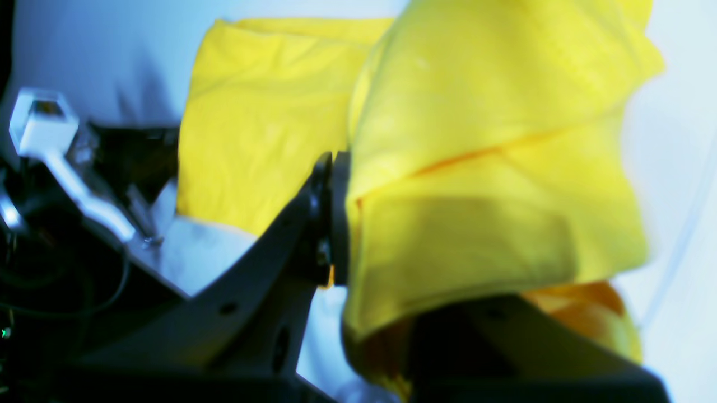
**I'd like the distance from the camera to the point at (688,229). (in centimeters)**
16.8

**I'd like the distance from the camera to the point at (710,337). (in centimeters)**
16.5

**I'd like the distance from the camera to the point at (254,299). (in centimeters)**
6.1

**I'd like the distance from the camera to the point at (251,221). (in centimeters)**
29.4

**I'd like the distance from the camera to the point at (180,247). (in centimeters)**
34.1

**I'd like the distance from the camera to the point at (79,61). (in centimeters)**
42.5

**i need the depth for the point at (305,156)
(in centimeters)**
26.6

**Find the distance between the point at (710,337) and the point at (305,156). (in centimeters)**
28.6

